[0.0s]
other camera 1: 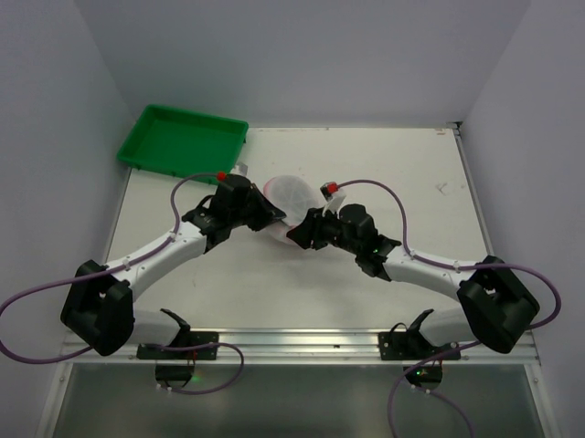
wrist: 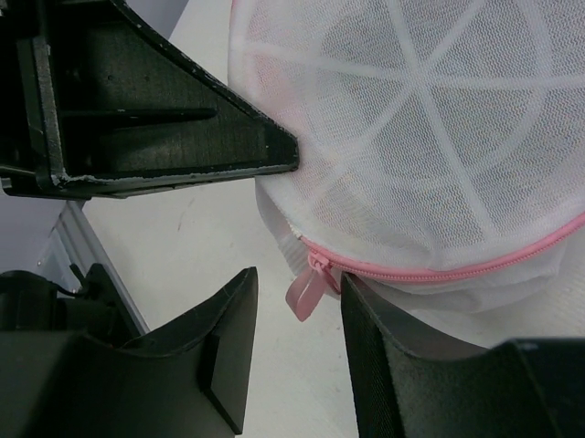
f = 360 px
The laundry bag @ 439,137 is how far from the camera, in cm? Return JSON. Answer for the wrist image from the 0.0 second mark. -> {"value_cm": 12.2}
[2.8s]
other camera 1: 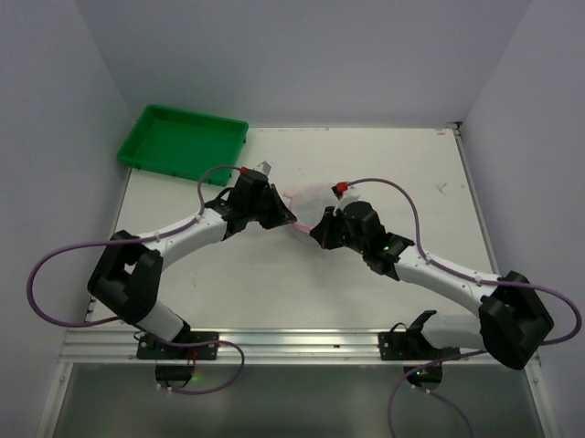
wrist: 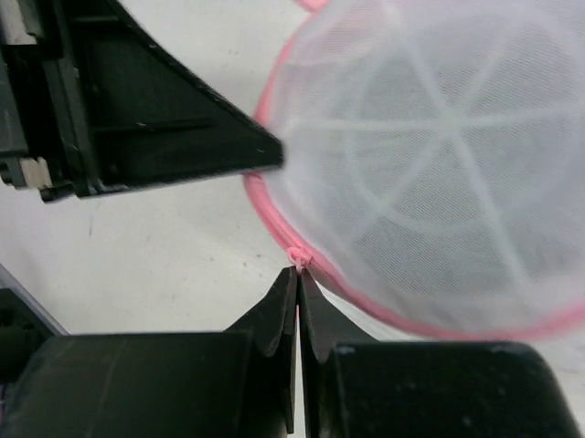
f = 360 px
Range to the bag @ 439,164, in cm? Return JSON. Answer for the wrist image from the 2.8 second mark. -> {"value_cm": 16.4}
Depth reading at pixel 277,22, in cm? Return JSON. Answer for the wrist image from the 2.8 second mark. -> {"value_cm": 32.3}
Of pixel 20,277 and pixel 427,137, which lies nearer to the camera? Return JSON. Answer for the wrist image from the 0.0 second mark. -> {"value": "pixel 427,137"}
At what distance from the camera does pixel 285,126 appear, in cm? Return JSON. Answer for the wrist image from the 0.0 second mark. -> {"value_cm": 14.0}
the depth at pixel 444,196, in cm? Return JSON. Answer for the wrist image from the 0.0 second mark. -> {"value_cm": 12.1}
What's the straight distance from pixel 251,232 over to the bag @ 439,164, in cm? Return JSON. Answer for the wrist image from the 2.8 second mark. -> {"value_cm": 18.3}
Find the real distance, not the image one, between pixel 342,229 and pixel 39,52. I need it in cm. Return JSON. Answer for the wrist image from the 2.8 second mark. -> {"value_cm": 13.4}
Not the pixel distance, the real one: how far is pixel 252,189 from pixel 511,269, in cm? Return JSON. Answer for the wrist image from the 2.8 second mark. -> {"value_cm": 12.5}
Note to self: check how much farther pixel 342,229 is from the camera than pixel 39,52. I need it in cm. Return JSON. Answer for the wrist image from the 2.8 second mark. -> {"value_cm": 4.8}
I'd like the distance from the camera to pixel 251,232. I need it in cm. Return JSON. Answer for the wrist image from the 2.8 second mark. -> {"value_cm": 31.0}
